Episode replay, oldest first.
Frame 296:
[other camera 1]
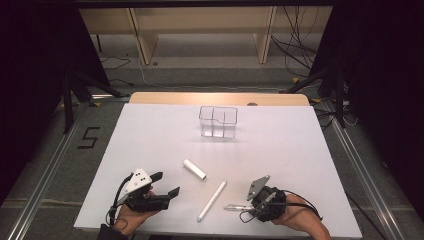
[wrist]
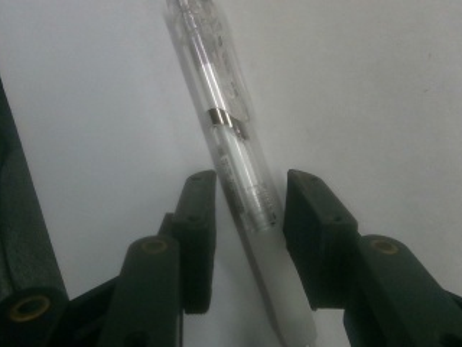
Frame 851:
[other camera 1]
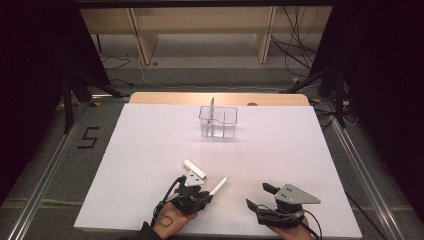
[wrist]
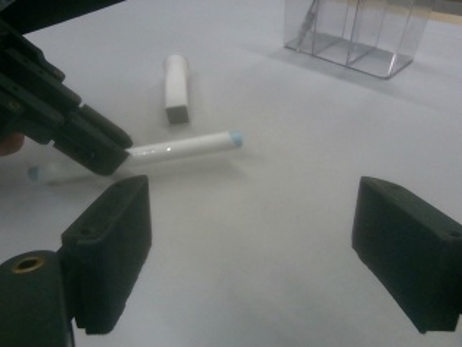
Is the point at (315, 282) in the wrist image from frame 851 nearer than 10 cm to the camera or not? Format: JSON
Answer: {"result": false}
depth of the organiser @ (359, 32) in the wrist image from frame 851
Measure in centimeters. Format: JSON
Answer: {"result_cm": 29.0}
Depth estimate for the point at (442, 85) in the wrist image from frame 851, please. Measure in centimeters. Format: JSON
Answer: {"result_cm": 28.6}
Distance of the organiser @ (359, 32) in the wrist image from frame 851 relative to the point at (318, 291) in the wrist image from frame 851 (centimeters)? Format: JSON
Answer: {"result_cm": 24.1}
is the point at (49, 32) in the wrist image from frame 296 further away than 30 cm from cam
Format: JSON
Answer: {"result": false}
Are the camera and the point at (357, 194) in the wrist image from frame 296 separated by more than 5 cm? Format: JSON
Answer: {"result": true}
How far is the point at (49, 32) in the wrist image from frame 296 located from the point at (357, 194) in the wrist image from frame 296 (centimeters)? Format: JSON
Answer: {"result_cm": 13.0}
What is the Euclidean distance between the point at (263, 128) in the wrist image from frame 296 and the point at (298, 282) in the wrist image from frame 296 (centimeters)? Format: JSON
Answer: {"result_cm": 5.7}
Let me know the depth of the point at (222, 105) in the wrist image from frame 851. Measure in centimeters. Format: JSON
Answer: {"result_cm": 28.7}
